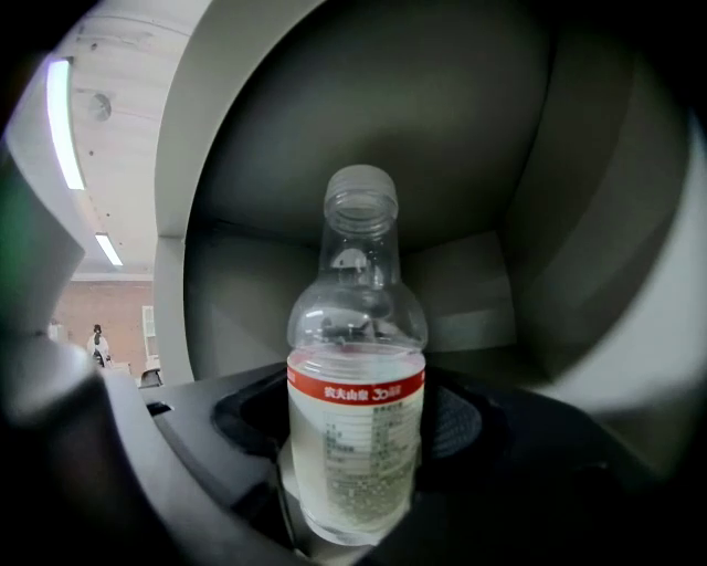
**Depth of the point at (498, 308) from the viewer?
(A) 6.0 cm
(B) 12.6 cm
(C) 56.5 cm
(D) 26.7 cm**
D

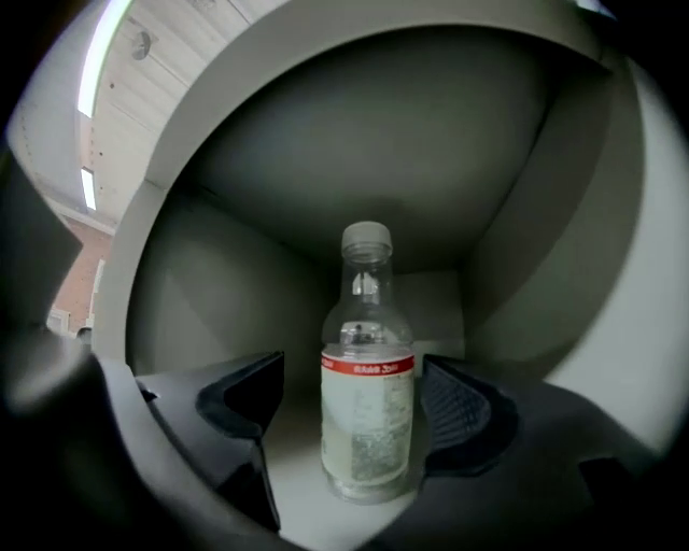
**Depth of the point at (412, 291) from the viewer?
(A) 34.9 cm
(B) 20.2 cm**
A

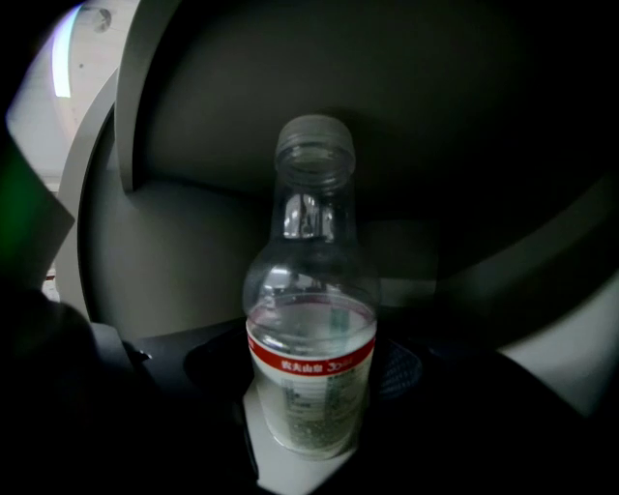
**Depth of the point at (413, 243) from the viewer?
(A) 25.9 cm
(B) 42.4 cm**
A

